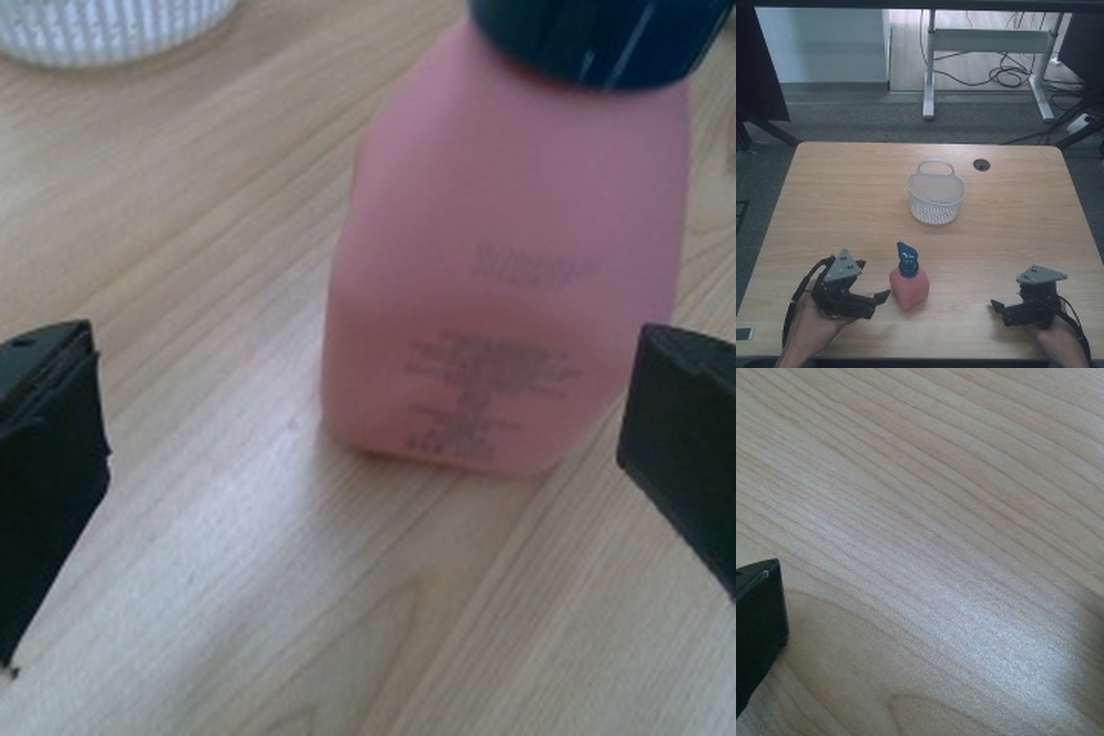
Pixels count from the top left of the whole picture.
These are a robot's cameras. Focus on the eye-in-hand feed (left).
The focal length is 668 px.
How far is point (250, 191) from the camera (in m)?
0.238
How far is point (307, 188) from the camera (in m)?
0.242
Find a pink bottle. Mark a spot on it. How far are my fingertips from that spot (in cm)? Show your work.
Where the fingertips would meet: pixel (381, 380), depth ≈ 11.2 cm
Pink bottle: pixel (508, 292), depth ≈ 11.8 cm
Forward = object depth - fingertip depth = 11.8 - 11.2 = 0.6 cm
Right of the fingertips ≈ 2.3 cm
Down from the fingertips ≈ -1.5 cm
Total distance = sqrt(forward^2 + right^2 + down^2) = sqrt(0.6^2 + 2.3^2 + (-1.5)^2) = 2.8 cm
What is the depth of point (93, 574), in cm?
16.5
